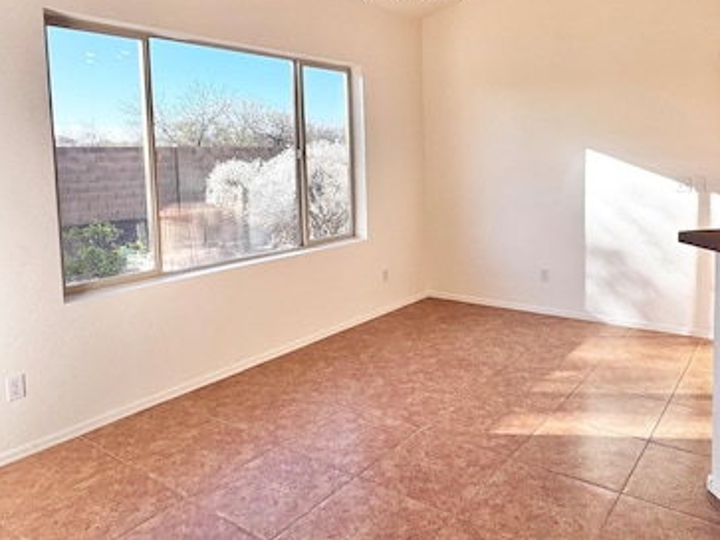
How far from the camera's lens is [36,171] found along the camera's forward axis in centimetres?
289

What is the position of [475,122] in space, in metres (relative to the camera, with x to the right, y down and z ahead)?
(1.14, -1.45, 4.95)

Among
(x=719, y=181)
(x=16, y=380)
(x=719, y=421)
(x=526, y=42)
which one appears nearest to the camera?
(x=719, y=421)

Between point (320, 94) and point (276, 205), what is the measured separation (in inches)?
40.3

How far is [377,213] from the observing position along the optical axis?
496cm

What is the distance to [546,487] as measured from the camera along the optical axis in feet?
8.03

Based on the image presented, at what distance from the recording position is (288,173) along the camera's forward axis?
426 cm

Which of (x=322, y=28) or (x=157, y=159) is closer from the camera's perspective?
(x=157, y=159)

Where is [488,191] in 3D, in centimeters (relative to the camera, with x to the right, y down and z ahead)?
(128, -78, 501)

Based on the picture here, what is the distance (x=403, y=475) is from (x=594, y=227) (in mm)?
2856

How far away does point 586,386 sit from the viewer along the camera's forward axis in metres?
3.38

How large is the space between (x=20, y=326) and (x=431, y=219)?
361cm

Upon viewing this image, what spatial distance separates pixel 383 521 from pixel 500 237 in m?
3.26

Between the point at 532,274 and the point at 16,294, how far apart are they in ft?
12.6

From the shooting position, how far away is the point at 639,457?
260cm

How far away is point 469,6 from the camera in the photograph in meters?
4.75

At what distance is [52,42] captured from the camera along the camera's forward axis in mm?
2942

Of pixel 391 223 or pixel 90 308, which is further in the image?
pixel 391 223

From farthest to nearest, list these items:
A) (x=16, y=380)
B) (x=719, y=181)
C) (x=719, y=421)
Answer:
(x=719, y=181), (x=16, y=380), (x=719, y=421)

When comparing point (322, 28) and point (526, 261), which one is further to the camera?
point (526, 261)

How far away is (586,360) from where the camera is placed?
377cm

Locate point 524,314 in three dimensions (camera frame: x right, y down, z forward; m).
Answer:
(1.56, 0.39, 4.90)

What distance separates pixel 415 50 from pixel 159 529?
4.41 metres
